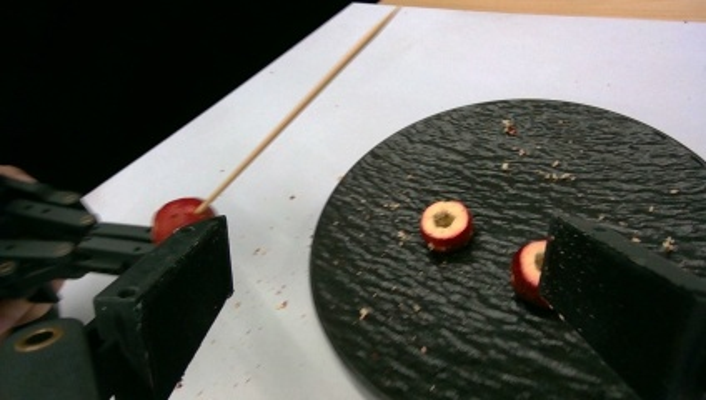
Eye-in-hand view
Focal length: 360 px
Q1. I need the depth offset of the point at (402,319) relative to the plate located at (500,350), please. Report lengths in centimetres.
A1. Approximately 2.6 cm.

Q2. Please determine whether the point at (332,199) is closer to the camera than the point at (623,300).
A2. No.

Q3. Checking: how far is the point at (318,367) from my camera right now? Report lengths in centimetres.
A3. Approximately 20.0 cm.

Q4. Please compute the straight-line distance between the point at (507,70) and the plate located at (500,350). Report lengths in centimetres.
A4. Approximately 24.2 cm.

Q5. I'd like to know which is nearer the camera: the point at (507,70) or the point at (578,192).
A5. The point at (578,192).

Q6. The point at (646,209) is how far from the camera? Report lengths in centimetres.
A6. Approximately 17.6 cm.

